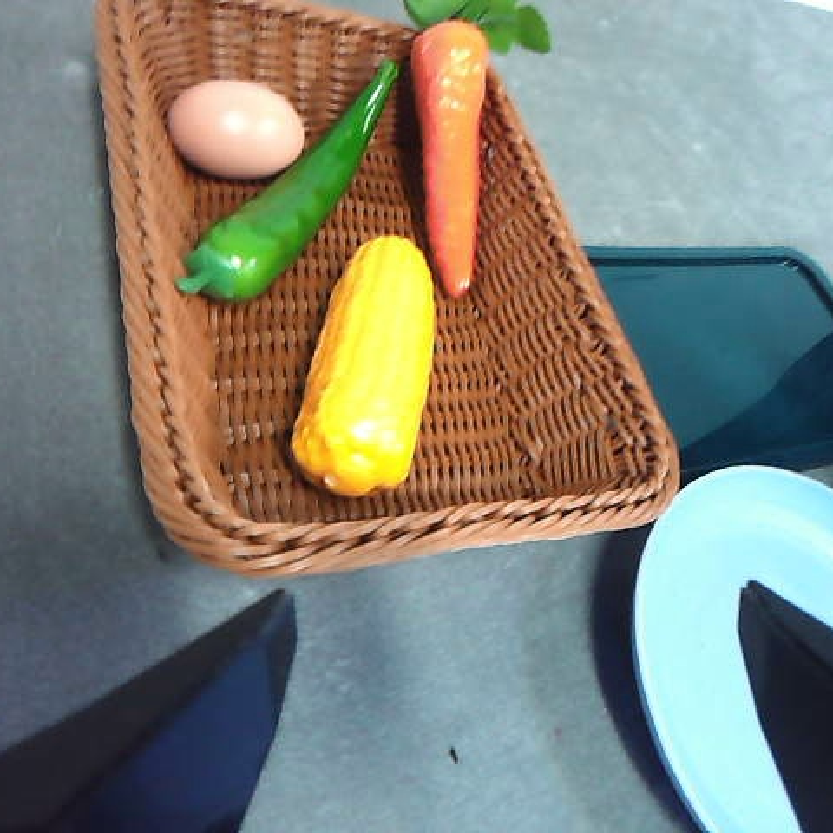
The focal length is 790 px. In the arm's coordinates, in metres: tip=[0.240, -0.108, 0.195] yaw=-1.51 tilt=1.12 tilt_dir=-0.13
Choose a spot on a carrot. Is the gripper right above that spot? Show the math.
Carrot: pixel (450, 146)
Going straight down, the gripper lands: below the picture
Offset right in the picture: about 0.003 m
Offset up in the picture: about 0.308 m
Picture right, in the arm's axes = (cos(yaw), sin(yaw)) = (cos(-1.51), sin(-1.51)) = (0.061, -0.998)
Picture up, in the arm's axes = (-sin(yaw), cos(yaw)) = (0.998, 0.061)
Move = offset right * picture right + offset up * picture up = 0.003 * (0.061, -0.998) + 0.308 * (0.998, 0.061) = (0.308, 0.016) m
Target = tip + move = (0.240, -0.108) + (0.308, 0.016) = (0.548, -0.092) m
Length of the move = sqrt(0.308^2 + 0.016^2) = 0.308 m
Lined up (within 0.02 m)? 0.308 >= 0.02, so no
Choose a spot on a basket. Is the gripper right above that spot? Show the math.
Basket: pixel (177, 417)
Going straight down, the gripper lands: below the picture
Offset right in the picture: about -0.073 m
Offset up in the picture: about 0.104 m
Picture right, in the arm's axes = (cos(yaw), sin(yaw)) = (cos(-1.51), sin(-1.51)) = (0.061, -0.998)
Picture up, in the arm's axes = (-sin(yaw), cos(yaw)) = (0.998, 0.061)
Move = offset right * picture right + offset up * picture up = -0.073 * (0.061, -0.998) + 0.104 * (0.998, 0.061) = (0.099, 0.079) m
Target = tip + move = (0.240, -0.108) + (0.099, 0.079) = (0.339, -0.029) m
Length of the move = sqrt(0.099^2 + 0.079^2) = 0.127 m
Lined up (within 0.02 m)? 0.127 >= 0.02, so no
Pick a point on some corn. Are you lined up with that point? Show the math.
Corn: pixel (370, 365)
Going straight down, the gripper lands: below the picture
Offset right in the picture: about -0.017 m
Offset up in the picture: about 0.151 m
Picture right, in the arm's axes = (cos(yaw), sin(yaw)) = (cos(-1.51), sin(-1.51)) = (0.061, -0.998)
Picture up, in the arm's axes = (-sin(yaw), cos(yaw)) = (0.998, 0.061)
Move = offset right * picture right + offset up * picture up = -0.017 * (0.061, -0.998) + 0.151 * (0.998, 0.061) = (0.150, 0.026) m
Target = tip + move = (0.240, -0.108) + (0.150, 0.026) = (0.390, -0.082) m
Length of the move = sqrt(0.150^2 + 0.026^2) = 0.152 m
Lined up (within 0.02 m)? 0.152 >= 0.02, so no
